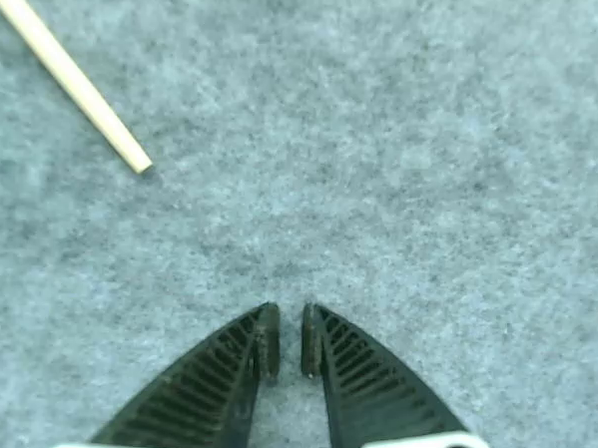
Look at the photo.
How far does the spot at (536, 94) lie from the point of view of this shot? It's roughly 120 mm from the lens.
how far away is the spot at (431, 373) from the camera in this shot About 126 mm.
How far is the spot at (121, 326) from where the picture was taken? The depth is 116 mm.
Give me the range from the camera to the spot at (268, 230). I'd estimate 117 mm.
